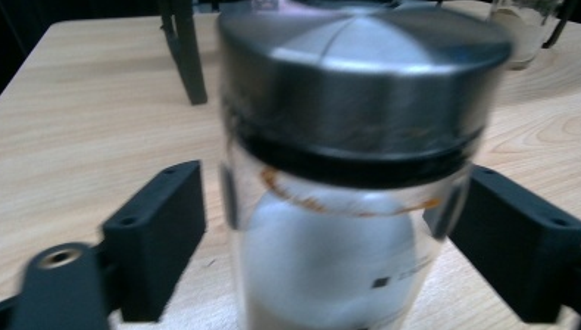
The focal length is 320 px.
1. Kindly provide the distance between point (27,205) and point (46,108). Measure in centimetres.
15.2 cm
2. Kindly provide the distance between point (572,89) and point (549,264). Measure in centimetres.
45.8 cm
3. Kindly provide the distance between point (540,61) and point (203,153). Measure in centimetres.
51.4 cm
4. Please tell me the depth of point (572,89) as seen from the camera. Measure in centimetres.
39.3 cm
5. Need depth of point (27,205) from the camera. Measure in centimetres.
21.4 cm
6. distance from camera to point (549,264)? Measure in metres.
0.066 m
